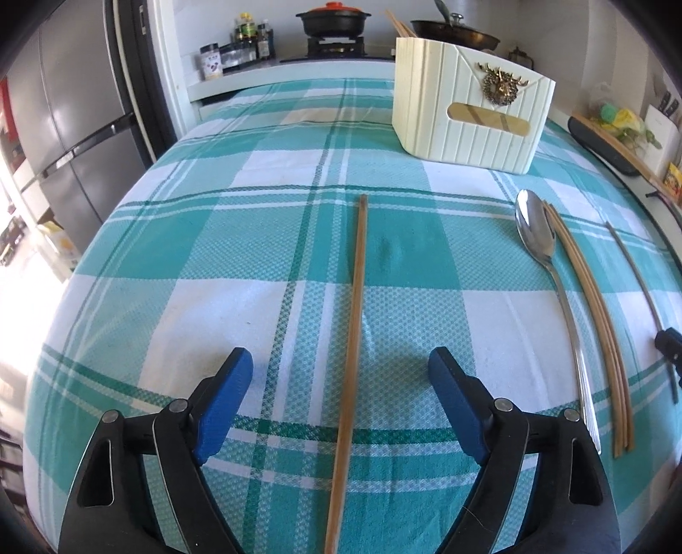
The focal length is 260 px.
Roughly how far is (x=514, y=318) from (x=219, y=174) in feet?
0.897

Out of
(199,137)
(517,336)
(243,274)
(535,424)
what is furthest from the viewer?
(199,137)

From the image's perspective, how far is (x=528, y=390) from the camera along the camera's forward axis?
0.100 meters

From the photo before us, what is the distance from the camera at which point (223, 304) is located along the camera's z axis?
0.137m

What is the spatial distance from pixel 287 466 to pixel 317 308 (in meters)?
0.079

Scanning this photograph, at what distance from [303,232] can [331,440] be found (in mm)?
125

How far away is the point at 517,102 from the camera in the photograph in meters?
0.162

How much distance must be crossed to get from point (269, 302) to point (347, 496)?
4.05 inches

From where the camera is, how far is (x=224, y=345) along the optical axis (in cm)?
12.2

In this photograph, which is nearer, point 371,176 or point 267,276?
point 267,276

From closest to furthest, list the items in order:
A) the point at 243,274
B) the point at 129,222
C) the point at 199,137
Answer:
the point at 243,274 → the point at 129,222 → the point at 199,137

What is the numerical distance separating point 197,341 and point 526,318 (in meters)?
0.185

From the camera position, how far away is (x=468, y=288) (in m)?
0.140

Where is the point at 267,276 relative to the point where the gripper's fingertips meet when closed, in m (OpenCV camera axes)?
(-0.041, -0.038, 0.017)

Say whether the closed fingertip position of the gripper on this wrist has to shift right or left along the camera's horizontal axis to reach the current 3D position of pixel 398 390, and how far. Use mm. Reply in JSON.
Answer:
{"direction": "right", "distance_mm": 27}

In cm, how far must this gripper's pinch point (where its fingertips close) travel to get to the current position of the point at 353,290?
3.3

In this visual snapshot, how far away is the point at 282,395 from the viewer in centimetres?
10.7

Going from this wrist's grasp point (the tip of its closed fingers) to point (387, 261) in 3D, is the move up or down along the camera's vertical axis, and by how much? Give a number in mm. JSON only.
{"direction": "up", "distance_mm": 47}

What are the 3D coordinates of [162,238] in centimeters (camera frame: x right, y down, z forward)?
(-14.2, -3.6, 17.5)

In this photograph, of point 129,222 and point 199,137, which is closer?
point 129,222

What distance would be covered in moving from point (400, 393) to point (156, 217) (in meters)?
0.239

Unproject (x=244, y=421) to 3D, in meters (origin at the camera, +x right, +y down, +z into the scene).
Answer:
(-0.041, 0.061, 0.099)

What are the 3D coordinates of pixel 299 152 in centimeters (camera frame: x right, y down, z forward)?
(-4.0, -13.3, 24.5)

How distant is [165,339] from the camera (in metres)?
0.123

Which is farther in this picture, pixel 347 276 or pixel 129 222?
pixel 129 222

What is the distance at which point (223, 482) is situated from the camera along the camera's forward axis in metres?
0.080

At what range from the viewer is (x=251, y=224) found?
17.8 centimetres
